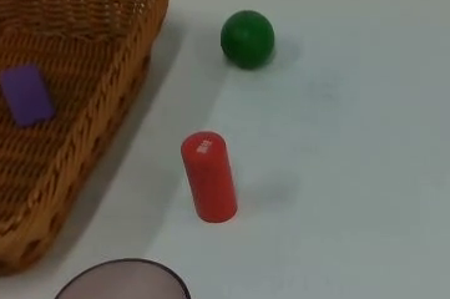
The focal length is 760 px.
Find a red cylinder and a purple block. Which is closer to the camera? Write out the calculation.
Red cylinder: at (205, 153), depth ≈ 47.7 cm
Purple block: at (21, 82), depth ≈ 56.6 cm
Depths: 47.7 < 56.6
Closer to the camera: red cylinder
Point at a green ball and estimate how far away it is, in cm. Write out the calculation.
Pixel: (246, 35)
Endpoints: (247, 10), (247, 69)
Span in pixels = 69 - 10 = 59 px
Real span ≈ 4.5 cm
Depth = focal length * real span / span in pixels = 760 * 4.5 / 59 = 58.0 cm
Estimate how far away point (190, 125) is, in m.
0.589
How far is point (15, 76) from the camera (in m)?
0.563
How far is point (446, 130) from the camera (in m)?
0.574
